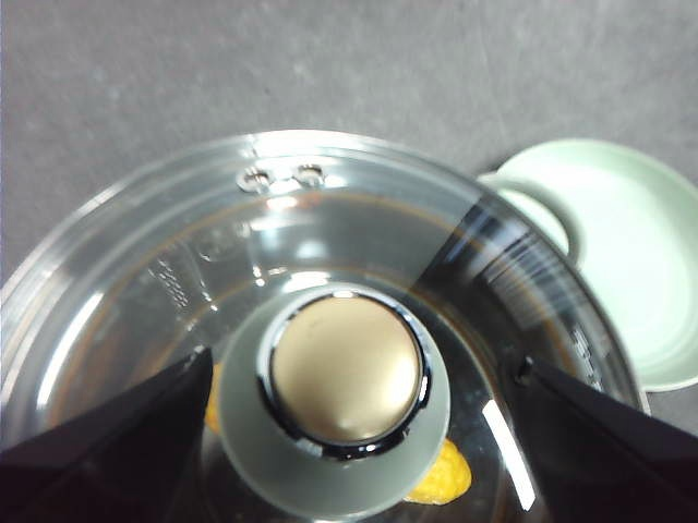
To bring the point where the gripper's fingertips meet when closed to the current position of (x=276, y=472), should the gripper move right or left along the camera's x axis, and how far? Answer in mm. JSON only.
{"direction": "left", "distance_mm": 22}

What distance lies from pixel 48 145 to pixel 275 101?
17.9 cm

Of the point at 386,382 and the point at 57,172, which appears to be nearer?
the point at 386,382

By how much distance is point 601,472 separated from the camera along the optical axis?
0.297 ft

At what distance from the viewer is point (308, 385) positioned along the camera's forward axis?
12.7cm

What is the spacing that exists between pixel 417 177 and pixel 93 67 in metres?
0.34

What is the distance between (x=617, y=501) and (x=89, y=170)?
39.7cm

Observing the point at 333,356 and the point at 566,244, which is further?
the point at 566,244

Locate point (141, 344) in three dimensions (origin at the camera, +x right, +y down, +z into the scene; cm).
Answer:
(-9.8, 3.8, 22.7)

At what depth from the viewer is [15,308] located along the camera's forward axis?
0.19 metres

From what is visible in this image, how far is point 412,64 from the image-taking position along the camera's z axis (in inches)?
18.20

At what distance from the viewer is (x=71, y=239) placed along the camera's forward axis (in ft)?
0.67

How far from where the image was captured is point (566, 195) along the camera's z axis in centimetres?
40.1

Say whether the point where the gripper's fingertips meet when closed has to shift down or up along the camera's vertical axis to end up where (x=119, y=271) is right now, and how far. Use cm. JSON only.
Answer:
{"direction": "up", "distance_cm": 2.3}

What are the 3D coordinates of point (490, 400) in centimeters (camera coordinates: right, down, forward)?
(7.0, 7.2, 26.0)

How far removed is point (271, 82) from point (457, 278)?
0.28 m

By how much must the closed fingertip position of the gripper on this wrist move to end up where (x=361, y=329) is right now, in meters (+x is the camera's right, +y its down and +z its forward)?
(0.001, -0.008, 0.003)

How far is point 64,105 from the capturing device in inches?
15.83

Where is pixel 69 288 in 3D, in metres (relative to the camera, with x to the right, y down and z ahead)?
(-0.115, 0.010, 0.199)

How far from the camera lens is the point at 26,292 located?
192 millimetres

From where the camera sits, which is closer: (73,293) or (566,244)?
(73,293)

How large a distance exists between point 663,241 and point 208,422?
0.38 metres

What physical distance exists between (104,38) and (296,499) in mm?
453

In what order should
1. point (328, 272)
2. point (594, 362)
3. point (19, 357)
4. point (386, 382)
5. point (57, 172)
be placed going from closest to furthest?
point (386, 382), point (19, 357), point (594, 362), point (328, 272), point (57, 172)

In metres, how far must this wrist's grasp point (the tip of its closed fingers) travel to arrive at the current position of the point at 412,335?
0.02

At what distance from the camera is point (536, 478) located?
120 millimetres

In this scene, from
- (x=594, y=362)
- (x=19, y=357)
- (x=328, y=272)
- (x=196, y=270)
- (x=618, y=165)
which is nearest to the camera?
(x=19, y=357)
